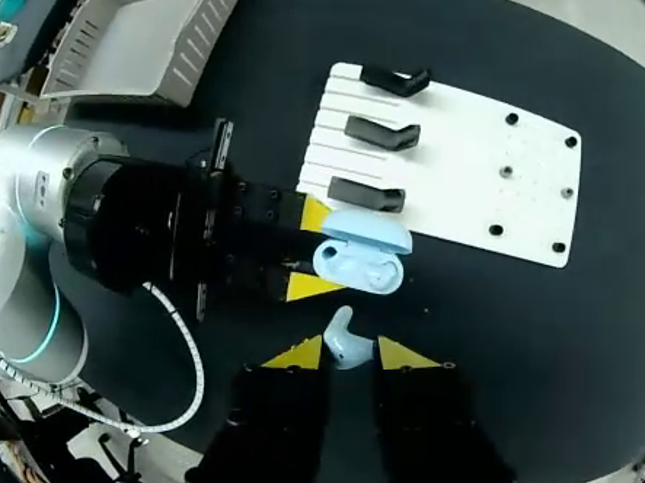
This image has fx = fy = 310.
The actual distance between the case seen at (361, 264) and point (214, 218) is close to 9.3 cm.
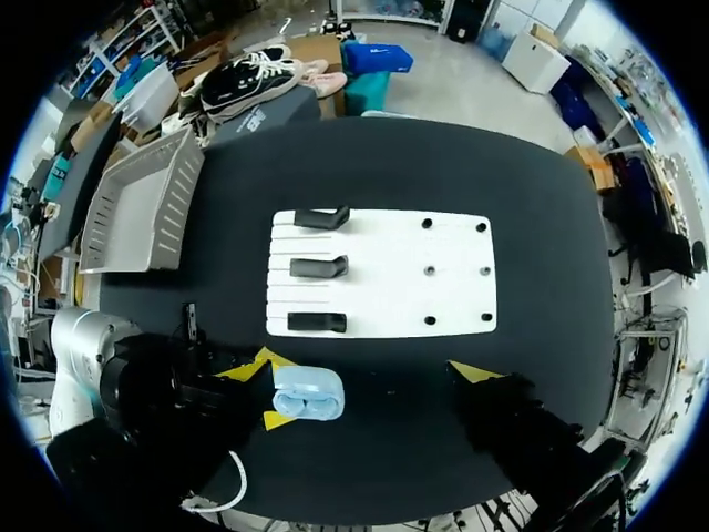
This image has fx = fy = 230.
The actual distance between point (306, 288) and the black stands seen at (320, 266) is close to 3.9 cm.
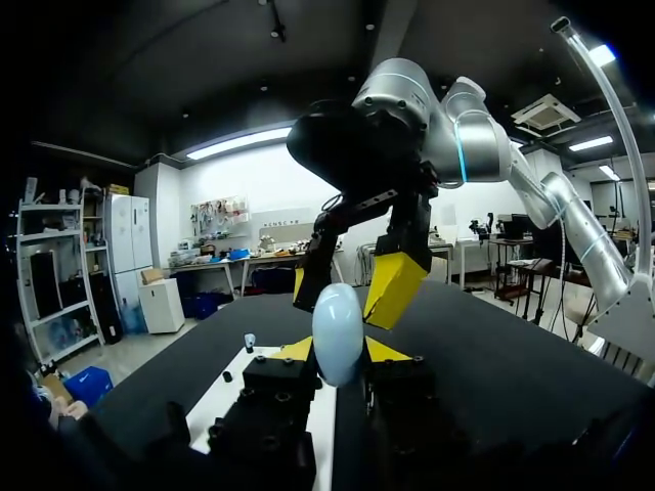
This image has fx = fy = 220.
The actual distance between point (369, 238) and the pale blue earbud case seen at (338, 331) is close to 296.9 cm.
